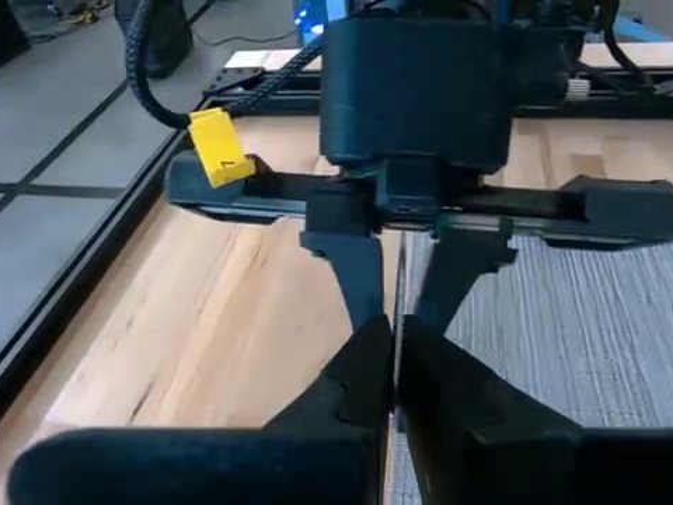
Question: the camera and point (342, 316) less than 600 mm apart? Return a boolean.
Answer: true

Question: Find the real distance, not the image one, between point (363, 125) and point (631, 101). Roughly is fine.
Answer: ~402 mm

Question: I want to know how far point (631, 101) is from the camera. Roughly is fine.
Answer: Point (631, 101) sits about 420 mm away.

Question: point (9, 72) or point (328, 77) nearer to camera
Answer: It looks like point (328, 77) is nearer.

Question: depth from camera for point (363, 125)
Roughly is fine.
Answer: Looks like 144 mm.

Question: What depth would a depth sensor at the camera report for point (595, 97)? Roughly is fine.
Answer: The camera is 431 mm from point (595, 97).

